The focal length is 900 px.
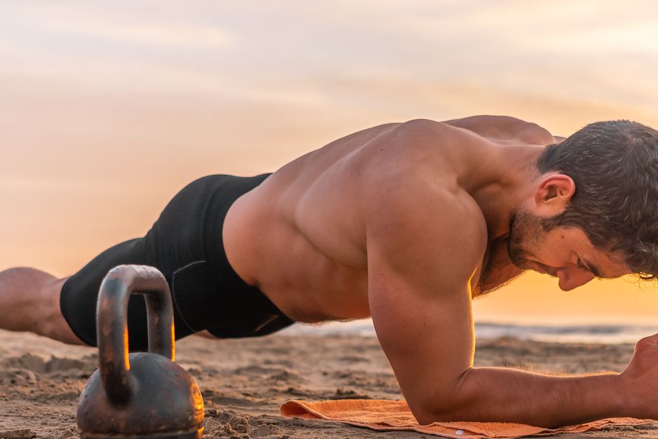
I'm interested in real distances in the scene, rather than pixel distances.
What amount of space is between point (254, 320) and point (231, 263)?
33 centimetres

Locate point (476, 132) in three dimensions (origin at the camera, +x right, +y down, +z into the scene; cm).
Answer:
(63, -37, 385)

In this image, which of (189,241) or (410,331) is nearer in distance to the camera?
(410,331)

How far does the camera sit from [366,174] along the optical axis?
2860 mm

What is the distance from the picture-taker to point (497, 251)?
3216 mm

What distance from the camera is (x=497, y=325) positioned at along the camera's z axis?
21.8 m

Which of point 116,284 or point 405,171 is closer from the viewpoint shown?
point 116,284

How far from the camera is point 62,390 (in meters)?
4.45

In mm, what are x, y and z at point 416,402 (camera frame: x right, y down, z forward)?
(293, 612, 2958)

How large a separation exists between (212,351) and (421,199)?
660 cm

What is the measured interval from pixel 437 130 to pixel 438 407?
0.91 metres

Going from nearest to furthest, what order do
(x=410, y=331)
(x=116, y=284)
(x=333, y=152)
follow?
(x=116, y=284) → (x=410, y=331) → (x=333, y=152)

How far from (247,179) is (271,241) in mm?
623

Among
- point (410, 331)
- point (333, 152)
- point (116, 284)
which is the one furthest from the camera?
point (333, 152)

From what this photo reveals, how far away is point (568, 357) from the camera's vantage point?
864cm

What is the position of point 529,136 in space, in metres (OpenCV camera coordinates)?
(0.85, -0.35, 3.80)

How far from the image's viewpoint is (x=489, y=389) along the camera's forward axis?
2911 mm

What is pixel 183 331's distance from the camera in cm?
395

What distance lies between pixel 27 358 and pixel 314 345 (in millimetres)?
4165

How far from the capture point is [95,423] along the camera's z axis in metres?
2.39

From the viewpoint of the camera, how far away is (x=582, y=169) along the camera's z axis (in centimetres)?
294

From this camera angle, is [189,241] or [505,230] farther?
[189,241]

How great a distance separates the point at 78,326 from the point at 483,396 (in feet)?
6.45
